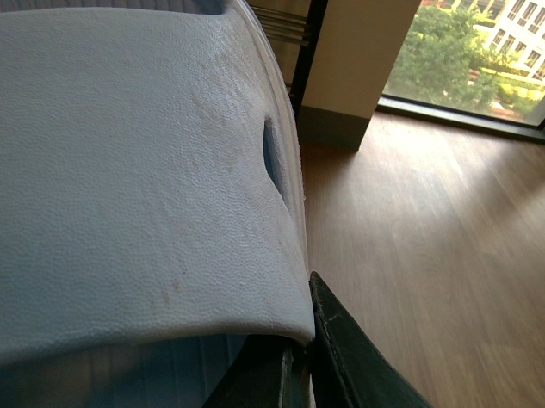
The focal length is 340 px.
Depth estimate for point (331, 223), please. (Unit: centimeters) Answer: 81.6 centimeters
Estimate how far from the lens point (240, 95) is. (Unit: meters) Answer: 0.084 meters
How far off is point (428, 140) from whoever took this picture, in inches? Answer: 51.8 inches
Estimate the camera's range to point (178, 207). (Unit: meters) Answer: 0.062 meters
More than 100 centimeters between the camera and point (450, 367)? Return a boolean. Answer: false
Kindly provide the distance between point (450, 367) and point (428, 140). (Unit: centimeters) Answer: 92.6 centimeters
